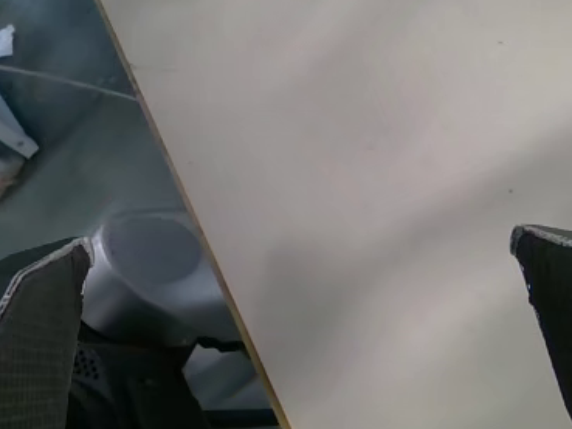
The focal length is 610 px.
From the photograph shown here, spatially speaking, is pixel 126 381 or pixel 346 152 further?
pixel 126 381

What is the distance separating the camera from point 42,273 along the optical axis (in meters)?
0.081

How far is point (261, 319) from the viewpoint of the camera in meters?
0.188

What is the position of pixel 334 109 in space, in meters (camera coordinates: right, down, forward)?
(0.016, -0.036, 0.211)

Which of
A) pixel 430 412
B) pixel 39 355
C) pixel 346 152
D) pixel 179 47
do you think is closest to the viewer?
pixel 39 355

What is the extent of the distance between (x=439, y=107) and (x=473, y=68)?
1.7 centimetres

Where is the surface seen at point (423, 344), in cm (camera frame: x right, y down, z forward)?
(3.6, 3.4, 15.8)

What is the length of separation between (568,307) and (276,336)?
106mm

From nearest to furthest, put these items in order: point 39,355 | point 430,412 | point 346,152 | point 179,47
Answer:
1. point 39,355
2. point 430,412
3. point 346,152
4. point 179,47

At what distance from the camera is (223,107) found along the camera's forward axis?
238mm

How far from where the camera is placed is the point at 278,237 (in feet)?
0.648

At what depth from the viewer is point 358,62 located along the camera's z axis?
21.6cm

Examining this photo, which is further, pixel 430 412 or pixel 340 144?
pixel 340 144

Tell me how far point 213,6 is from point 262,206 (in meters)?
0.113

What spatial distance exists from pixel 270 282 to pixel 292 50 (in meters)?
0.095

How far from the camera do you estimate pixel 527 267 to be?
10.3 centimetres

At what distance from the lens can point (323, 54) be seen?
225mm

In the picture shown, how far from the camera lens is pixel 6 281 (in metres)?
0.074

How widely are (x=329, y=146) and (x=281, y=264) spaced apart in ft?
0.142

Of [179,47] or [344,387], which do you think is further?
[179,47]

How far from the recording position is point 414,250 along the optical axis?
0.172m

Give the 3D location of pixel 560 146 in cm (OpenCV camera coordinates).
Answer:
(7.5, -1.9, 16.8)

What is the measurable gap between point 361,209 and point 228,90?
0.085m
